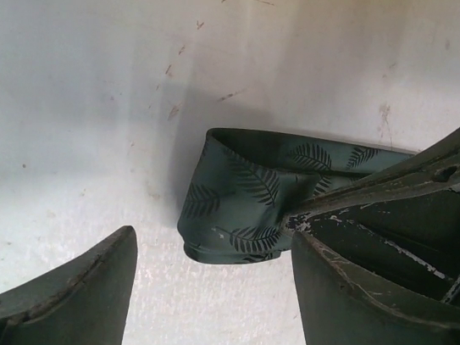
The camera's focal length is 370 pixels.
- Report the distance the fabric at (263, 169) lies ahead of the fingertips along the gripper's heading. Report lengths in m.
- 0.034 metres
- how far left-right is the fabric at (263, 169) relative to the hand
Report lengths in m.
- 0.024 metres right
